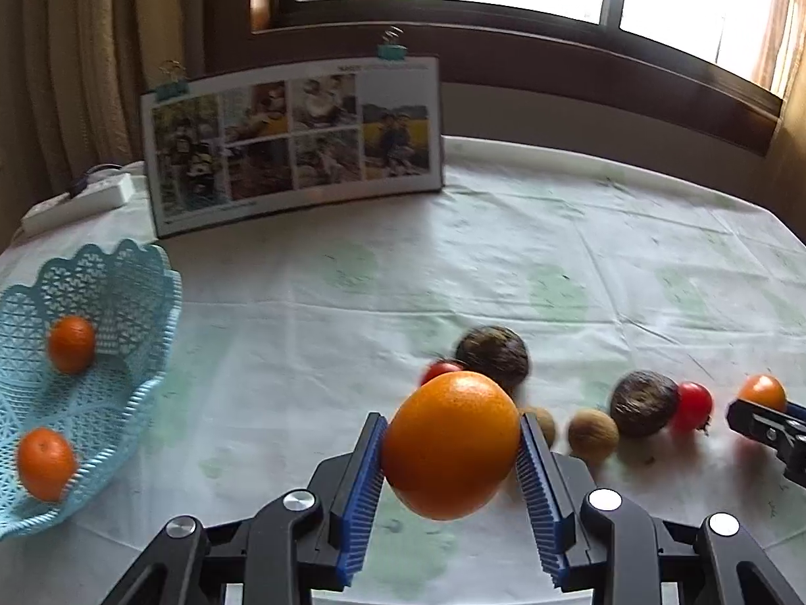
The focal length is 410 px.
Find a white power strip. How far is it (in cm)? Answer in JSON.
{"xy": [114, 190], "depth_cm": 34.3}
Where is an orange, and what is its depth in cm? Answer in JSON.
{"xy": [451, 443], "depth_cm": 9.9}
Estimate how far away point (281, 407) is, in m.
0.196
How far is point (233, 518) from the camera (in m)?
0.148
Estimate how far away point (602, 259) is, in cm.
33.0
